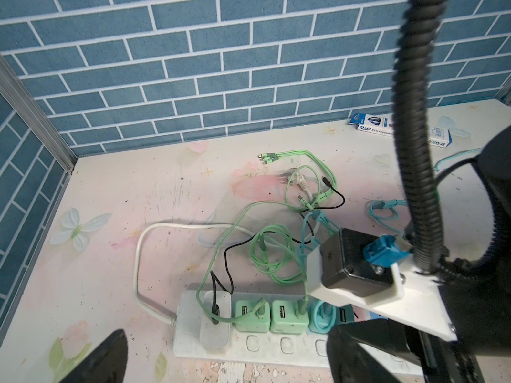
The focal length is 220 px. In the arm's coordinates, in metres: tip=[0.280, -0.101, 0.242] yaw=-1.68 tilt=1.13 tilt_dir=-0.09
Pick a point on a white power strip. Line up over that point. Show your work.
White power strip: at (297, 350)
Going straight down, the gripper lands at: (230, 375)
Offset right in the picture ≈ 0.082 m
Offset up in the picture ≈ 0.021 m
Picture right, in the arm's axes = (cos(yaw), sin(yaw)) = (cos(-1.68), sin(-1.68)) = (-0.109, -0.994)
Picture up, in the arm's axes = (-sin(yaw), cos(yaw)) = (0.994, -0.109)
Move = offset right × picture right + offset up × picture up = 0.082 × (-0.109, -0.994) + 0.021 × (0.994, -0.109) = (0.012, -0.084) m
Target = tip + move = (0.280, -0.101) + (0.012, -0.084) = (0.292, -0.185) m
Length of the move = √(0.012² + (-0.084)²) = 0.085 m
Already lined up (within 0.02 m)? 0.085 ≥ 0.02, so no
